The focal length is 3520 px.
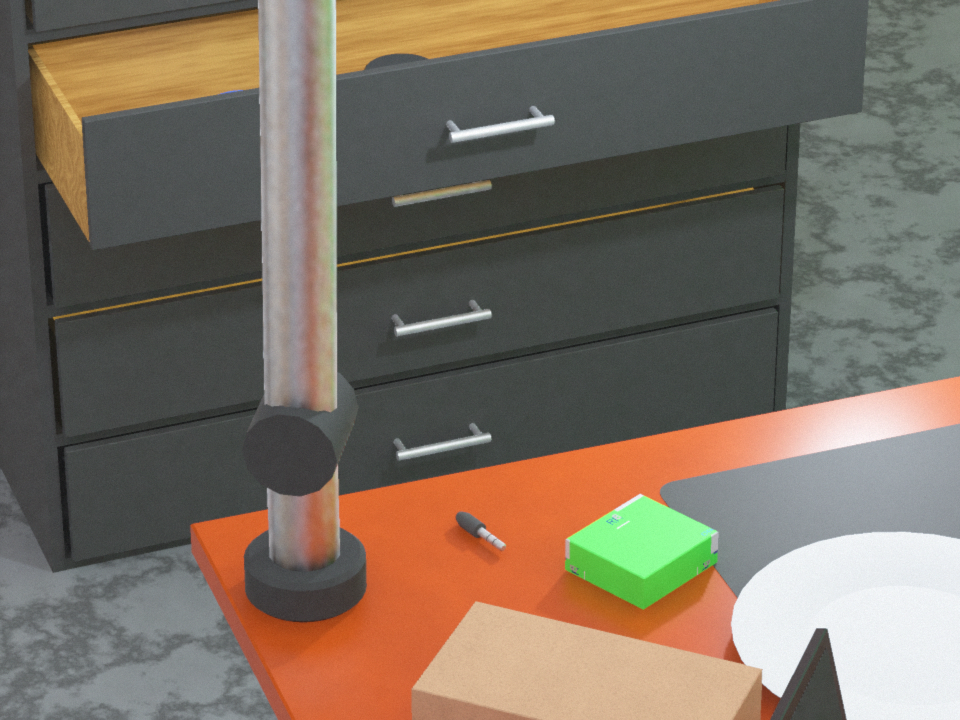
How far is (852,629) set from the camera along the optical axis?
2.589m

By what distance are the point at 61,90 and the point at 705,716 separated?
1555 mm

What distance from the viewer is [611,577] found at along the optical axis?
262.9 cm

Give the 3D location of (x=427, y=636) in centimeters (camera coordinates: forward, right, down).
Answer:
(259.0, -3.9, 20.4)

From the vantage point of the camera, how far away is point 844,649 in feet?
8.424

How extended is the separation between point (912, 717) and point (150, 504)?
1.627 m

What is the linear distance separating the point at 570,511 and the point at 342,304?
1224 millimetres

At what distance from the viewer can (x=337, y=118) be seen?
3595mm

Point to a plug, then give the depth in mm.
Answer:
[477, 529], 2698 mm

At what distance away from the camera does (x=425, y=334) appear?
3986 mm

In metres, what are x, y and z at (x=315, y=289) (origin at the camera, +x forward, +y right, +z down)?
(2.482, -0.116, -0.050)

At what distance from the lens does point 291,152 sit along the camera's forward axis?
7.950ft

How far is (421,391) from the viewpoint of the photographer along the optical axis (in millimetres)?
4022

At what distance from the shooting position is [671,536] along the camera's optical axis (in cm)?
265.1

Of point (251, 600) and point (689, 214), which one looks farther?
point (689, 214)

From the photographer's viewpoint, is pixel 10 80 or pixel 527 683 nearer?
pixel 527 683

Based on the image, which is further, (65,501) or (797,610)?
(65,501)

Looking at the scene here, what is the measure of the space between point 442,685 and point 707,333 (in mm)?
1733
